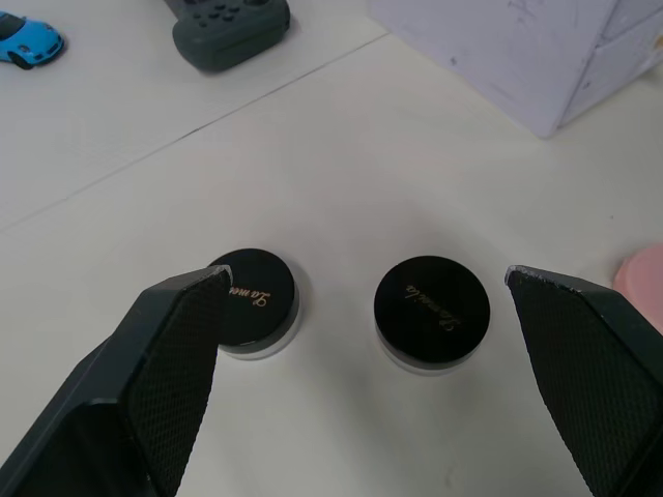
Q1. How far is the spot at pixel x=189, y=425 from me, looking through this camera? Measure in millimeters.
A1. The camera depth at the spot at pixel x=189, y=425 is 73 mm.

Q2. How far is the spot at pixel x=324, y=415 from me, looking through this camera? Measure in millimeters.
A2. The camera depth at the spot at pixel x=324, y=415 is 183 mm.

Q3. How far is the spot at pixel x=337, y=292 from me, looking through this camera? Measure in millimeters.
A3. The camera depth at the spot at pixel x=337, y=292 is 216 mm.

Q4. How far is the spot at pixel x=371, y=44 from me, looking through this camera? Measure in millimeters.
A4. The camera depth at the spot at pixel x=371, y=44 is 329 mm.

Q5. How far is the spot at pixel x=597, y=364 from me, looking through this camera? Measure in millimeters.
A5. The camera depth at the spot at pixel x=597, y=364 is 67 mm.

